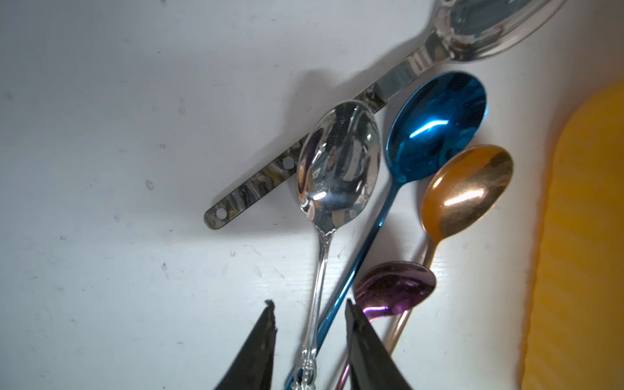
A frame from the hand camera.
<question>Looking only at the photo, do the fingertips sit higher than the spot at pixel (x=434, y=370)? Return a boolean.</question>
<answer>true</answer>
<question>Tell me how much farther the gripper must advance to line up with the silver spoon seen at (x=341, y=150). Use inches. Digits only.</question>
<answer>1.3</answer>
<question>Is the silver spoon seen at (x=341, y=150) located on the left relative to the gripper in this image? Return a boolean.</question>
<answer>false</answer>
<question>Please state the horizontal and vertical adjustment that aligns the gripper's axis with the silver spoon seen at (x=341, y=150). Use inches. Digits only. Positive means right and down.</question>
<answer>0.5, -2.3</answer>
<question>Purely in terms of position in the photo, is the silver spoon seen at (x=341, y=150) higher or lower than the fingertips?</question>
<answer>higher</answer>
